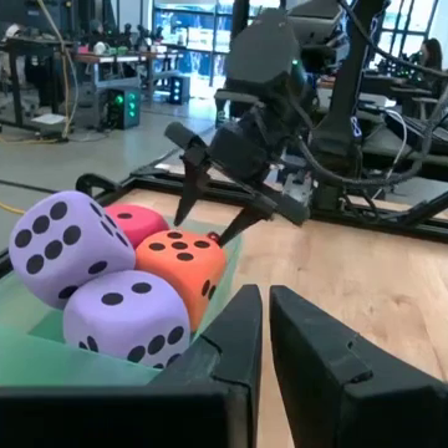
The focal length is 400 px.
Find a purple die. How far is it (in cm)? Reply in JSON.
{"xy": [71, 248], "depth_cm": 32.7}
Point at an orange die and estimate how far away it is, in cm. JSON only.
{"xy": [179, 255], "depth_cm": 39.7}
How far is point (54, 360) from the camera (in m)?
0.298
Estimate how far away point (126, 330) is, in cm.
29.9
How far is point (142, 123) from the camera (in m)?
4.679
